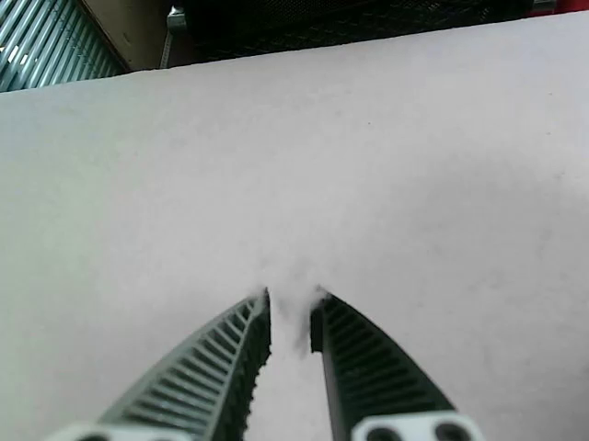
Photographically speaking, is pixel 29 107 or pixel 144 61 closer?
pixel 29 107

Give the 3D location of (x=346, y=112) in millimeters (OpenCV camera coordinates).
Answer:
(35, -75, 284)

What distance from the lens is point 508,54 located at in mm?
291

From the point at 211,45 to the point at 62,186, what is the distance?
0.40m

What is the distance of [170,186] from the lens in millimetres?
268

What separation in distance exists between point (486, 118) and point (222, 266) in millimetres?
189

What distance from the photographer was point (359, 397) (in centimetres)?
8.9

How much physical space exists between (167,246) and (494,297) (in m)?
0.18

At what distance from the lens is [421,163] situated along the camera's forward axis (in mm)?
252

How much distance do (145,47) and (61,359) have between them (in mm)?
1184

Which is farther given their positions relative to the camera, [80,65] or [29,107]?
[80,65]

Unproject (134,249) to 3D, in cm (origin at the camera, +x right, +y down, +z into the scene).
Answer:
(-9.4, 1.6, 24.4)

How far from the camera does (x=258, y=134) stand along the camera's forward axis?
284 millimetres

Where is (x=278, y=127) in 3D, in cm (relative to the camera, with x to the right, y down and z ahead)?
(-1.2, -6.5, 28.5)

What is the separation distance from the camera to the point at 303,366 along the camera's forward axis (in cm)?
19.4

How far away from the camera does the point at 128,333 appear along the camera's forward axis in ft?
0.70

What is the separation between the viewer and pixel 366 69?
1.000ft

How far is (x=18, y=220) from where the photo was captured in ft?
0.88

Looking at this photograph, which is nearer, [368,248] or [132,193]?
[368,248]

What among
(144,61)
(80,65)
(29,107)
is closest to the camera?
(29,107)

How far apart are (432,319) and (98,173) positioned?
231 mm

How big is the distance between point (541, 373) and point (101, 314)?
8.47 inches

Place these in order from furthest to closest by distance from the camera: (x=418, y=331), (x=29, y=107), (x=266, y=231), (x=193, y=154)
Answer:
(x=29, y=107) > (x=193, y=154) > (x=266, y=231) > (x=418, y=331)
